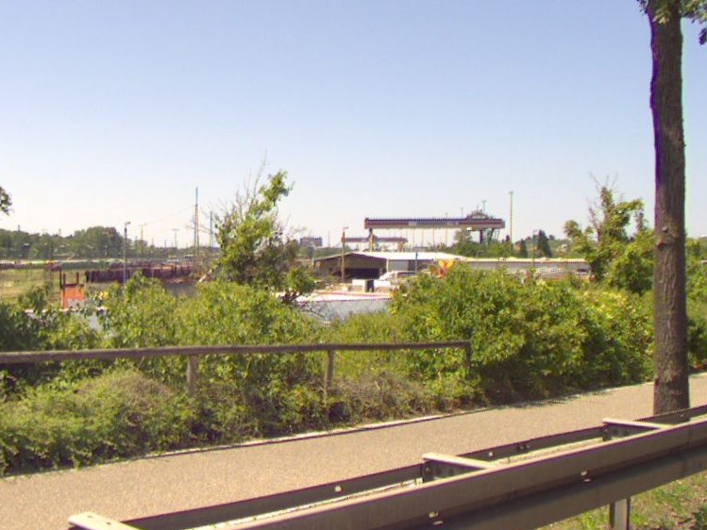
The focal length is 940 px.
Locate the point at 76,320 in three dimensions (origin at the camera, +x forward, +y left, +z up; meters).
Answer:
(9.76, 2.96, -0.57)

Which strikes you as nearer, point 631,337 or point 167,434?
point 167,434

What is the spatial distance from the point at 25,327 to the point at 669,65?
236 inches

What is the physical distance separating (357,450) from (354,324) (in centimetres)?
718

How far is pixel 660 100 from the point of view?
28.5 feet

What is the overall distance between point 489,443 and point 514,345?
12.4ft

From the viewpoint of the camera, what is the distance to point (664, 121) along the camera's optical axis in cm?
862

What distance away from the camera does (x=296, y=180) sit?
18.8 m

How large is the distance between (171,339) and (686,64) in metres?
4.96

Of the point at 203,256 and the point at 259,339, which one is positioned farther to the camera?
the point at 203,256

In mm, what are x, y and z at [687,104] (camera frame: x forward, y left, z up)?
(8661, -2655, 1267)

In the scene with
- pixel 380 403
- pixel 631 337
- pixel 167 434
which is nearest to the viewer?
pixel 167 434

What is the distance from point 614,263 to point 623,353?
10.3m

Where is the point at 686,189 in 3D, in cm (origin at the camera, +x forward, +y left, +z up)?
(857, -263, 59)

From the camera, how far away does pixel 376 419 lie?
10.3 meters

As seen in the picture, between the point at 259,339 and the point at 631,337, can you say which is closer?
the point at 259,339

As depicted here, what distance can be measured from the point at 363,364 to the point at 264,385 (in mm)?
2408

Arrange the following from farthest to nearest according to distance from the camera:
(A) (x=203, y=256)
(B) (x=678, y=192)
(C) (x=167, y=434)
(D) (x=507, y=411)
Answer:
(A) (x=203, y=256) → (D) (x=507, y=411) → (B) (x=678, y=192) → (C) (x=167, y=434)

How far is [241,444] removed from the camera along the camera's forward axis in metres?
8.19

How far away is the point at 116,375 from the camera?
26.1 ft

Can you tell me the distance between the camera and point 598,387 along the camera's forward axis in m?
15.2

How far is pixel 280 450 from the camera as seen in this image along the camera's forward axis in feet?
26.6

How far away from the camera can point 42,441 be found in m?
6.71
